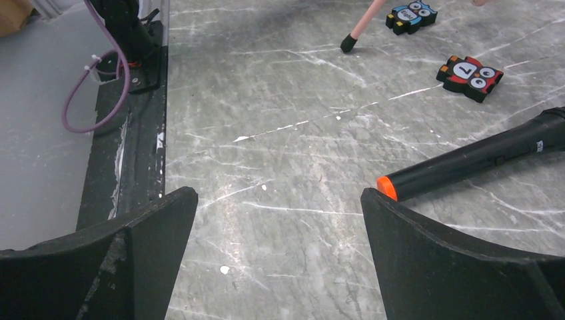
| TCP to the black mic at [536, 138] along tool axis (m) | 0.133 |
